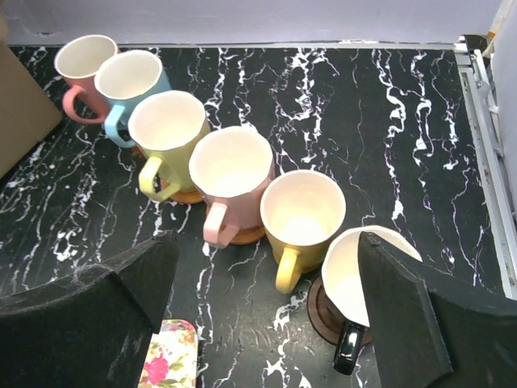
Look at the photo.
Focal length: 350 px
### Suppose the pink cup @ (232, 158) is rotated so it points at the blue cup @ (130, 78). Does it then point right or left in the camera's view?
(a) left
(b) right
a

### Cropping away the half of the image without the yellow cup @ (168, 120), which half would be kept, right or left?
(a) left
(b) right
a

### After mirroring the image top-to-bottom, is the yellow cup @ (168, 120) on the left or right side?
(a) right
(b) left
b

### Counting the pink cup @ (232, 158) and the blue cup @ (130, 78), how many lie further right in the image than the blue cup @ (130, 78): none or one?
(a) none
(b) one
b

